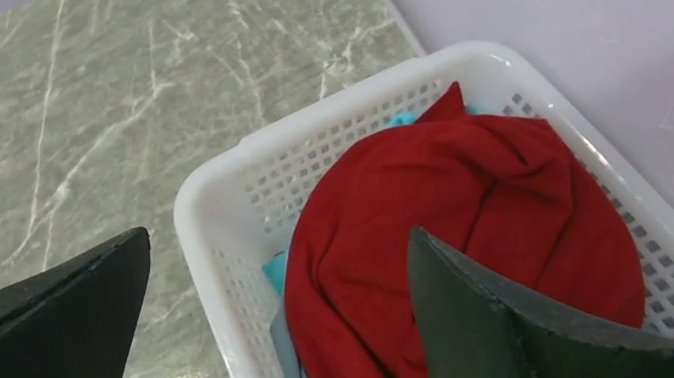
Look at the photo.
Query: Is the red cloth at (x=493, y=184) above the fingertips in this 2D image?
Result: yes
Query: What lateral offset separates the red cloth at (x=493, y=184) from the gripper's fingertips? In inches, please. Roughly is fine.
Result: 5 in right
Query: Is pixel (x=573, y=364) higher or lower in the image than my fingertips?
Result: lower
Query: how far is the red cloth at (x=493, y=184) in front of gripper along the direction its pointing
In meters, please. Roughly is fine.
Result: ~0.11 m
